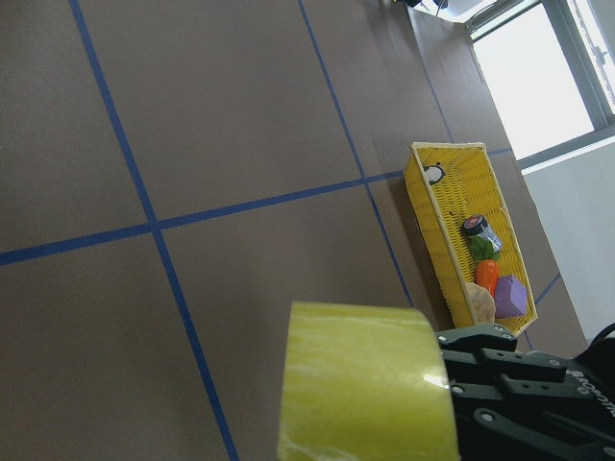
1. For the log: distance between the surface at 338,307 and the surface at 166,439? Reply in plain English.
About 0.318 m, straight-line.
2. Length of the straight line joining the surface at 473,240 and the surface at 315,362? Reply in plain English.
I get 0.848 m.
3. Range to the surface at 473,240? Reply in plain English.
Somewhere near 0.918 m.
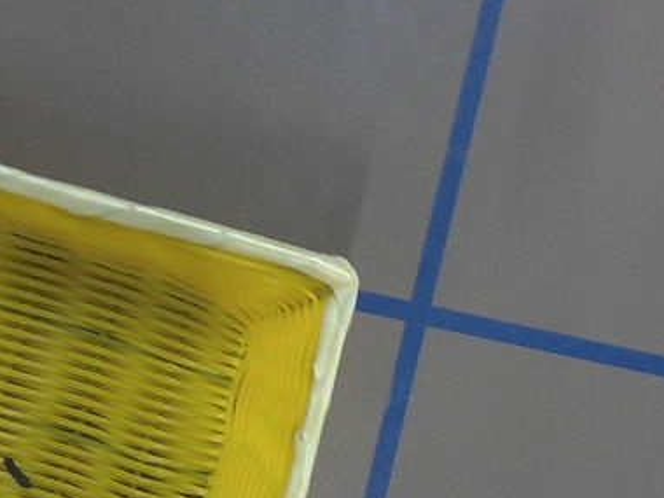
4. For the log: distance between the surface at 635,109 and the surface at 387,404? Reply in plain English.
About 0.184 m, straight-line.
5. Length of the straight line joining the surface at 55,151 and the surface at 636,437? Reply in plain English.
I get 0.302 m.
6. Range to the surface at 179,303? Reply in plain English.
Somewhere near 0.357 m.
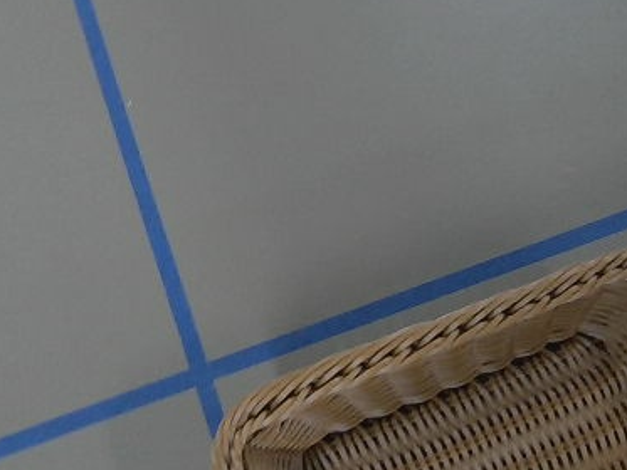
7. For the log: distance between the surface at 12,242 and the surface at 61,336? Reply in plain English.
About 0.060 m, straight-line.
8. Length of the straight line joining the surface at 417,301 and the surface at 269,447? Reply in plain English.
I get 0.115 m.
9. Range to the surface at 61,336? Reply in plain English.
Somewhere near 0.422 m.
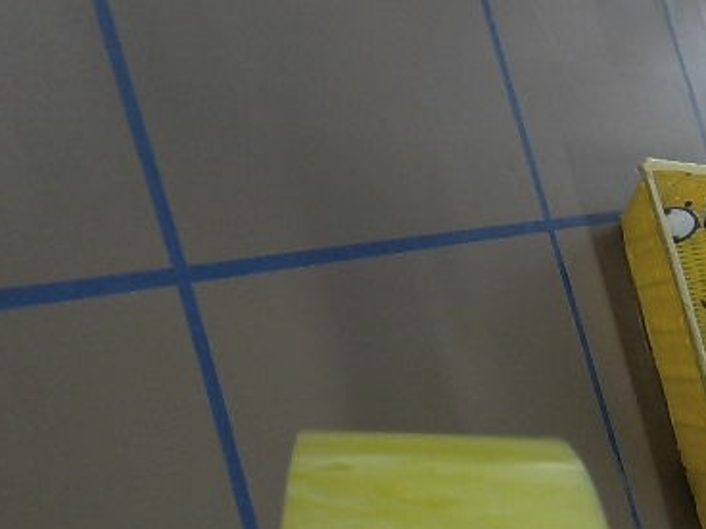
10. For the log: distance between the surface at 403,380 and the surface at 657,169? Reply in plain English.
About 0.363 m, straight-line.
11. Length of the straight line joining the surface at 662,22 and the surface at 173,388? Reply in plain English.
I get 0.834 m.
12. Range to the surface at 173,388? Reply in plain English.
Somewhere near 0.471 m.
